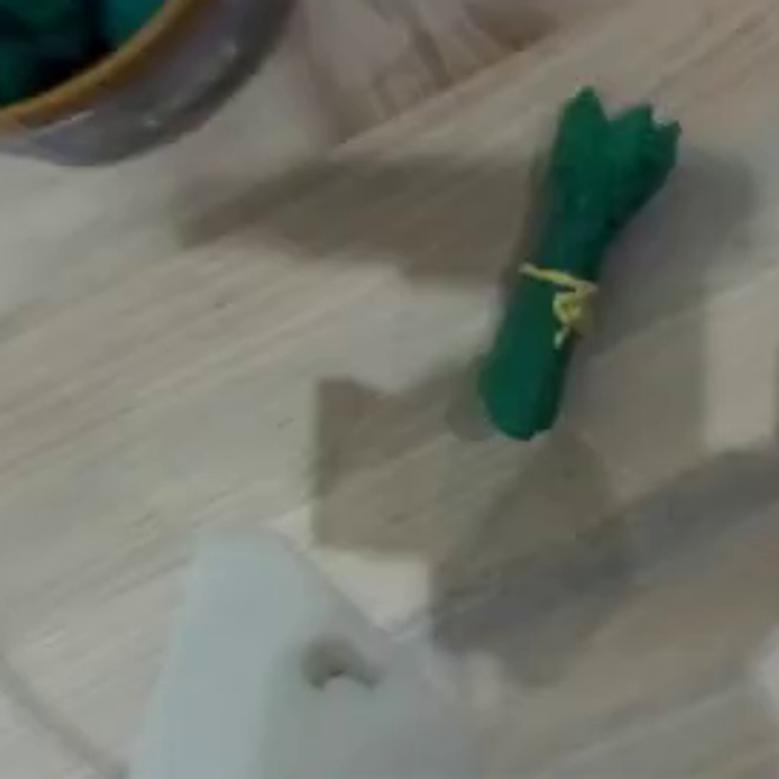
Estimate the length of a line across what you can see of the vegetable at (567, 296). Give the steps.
Actual size ≈ 9.5 cm
Edges: (523, 438), (625, 110)
Size in the image = √((625 − 523)² + (438 − 110)²) = 343 px
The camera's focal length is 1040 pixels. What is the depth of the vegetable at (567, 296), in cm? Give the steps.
Distance = focal length × actual size / size in the image = 1040 × 9.5 / 343 = 28.8 cm
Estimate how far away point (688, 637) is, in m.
0.330
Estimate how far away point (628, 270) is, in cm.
31.6
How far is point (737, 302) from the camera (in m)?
0.318
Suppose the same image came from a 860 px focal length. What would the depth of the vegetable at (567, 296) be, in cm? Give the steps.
Distance = focal length × actual size / size in the image = 860 × 9.5 / 343 = 23.8 cm
